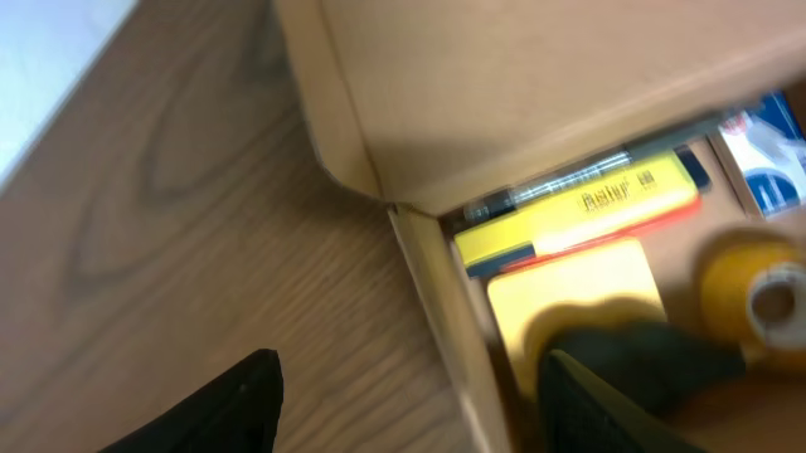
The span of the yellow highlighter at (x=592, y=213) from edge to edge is 1.0 inches.
